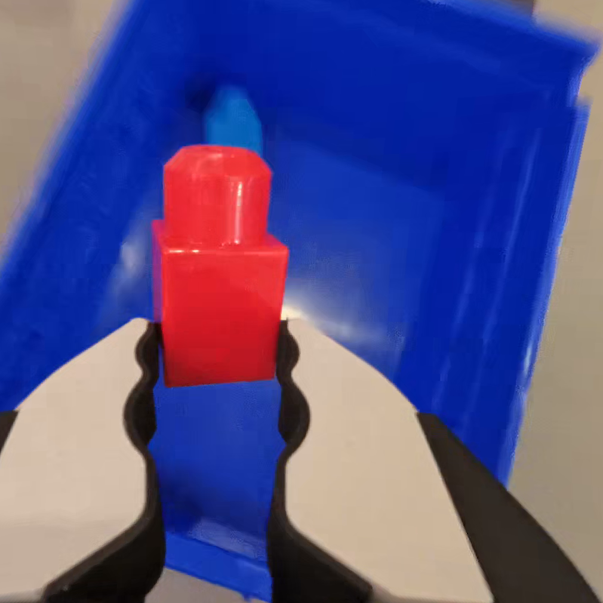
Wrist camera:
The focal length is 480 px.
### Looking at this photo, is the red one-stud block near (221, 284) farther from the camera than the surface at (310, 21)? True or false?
false

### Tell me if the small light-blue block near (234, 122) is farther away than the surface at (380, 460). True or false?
true

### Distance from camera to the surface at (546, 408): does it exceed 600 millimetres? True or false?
false

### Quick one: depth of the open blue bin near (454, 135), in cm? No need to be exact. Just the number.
33

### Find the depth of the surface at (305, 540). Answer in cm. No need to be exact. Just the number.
7

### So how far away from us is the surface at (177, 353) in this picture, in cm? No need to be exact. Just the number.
12

